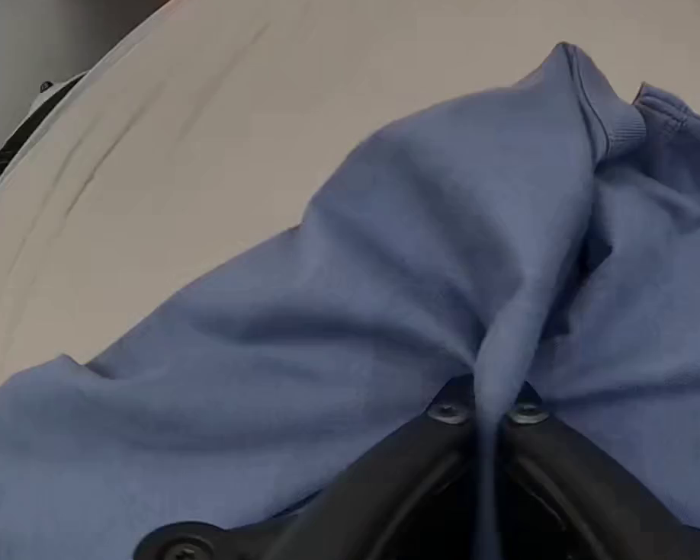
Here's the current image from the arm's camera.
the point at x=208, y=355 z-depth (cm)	14.7
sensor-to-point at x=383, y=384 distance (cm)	12.4
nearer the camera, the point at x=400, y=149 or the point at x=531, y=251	point at x=531, y=251
